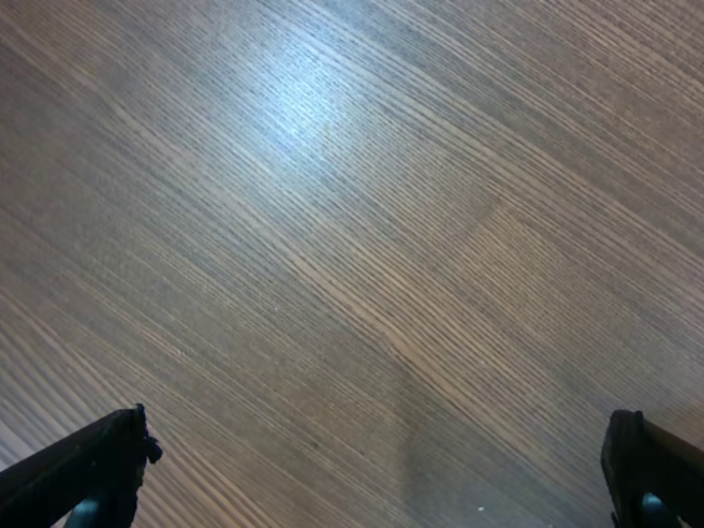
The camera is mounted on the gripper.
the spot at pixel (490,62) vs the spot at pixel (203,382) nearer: the spot at pixel (490,62)
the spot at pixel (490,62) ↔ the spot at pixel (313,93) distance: 9.4cm
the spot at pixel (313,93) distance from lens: 25.7cm
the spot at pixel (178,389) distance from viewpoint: 28.5cm
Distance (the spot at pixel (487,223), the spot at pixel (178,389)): 20.1cm
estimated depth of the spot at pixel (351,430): 26.9cm
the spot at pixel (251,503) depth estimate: 28.3cm
